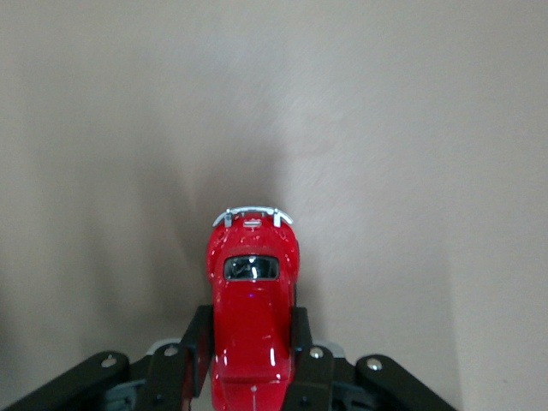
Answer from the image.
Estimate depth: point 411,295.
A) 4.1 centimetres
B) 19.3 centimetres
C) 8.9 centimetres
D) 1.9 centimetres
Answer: B)
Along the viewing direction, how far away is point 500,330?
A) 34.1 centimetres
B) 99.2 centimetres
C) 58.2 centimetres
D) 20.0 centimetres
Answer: D)
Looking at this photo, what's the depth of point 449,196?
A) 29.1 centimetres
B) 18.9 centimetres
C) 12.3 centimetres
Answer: B)
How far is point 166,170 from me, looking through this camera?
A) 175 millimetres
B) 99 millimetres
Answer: A)
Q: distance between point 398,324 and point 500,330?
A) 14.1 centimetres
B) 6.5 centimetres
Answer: B)
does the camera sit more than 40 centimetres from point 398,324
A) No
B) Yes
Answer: A)
